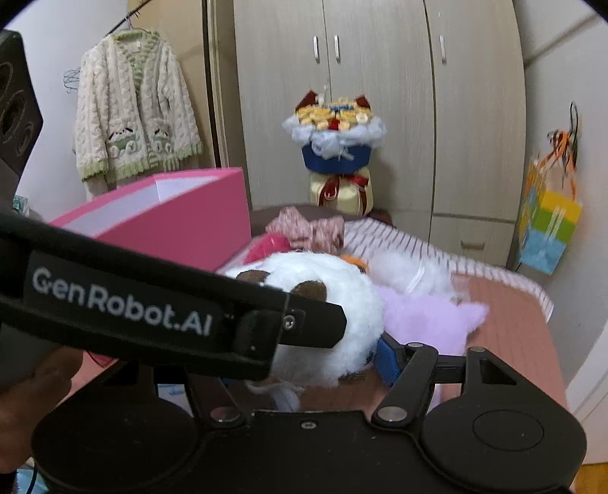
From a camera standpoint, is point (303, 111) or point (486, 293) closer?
point (486, 293)

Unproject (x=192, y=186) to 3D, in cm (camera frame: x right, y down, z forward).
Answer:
(-18.1, -13.0, 40.9)

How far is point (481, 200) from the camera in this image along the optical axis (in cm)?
84.7

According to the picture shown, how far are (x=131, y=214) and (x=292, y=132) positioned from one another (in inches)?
18.70

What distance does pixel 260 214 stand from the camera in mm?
527

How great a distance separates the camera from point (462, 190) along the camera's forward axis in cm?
85.4

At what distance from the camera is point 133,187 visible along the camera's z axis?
1.308ft

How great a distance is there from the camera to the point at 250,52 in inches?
31.99

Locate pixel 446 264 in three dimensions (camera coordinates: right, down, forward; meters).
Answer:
(0.176, -0.006, 0.330)

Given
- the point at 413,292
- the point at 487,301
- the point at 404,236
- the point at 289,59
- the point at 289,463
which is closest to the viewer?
the point at 289,463

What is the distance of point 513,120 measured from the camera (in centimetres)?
66.6

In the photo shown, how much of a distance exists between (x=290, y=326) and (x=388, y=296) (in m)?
0.147

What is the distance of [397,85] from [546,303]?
2.613ft

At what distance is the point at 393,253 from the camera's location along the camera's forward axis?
0.247 meters

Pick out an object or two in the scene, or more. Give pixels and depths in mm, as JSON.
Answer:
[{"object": "purple plush", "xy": [429, 319], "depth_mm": 182}, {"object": "bouquet", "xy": [336, 152], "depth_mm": 677}, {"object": "panda", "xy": [356, 304], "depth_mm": 118}]

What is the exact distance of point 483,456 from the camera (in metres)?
0.037

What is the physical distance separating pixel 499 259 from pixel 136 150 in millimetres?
1457

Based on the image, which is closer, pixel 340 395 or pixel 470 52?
pixel 340 395
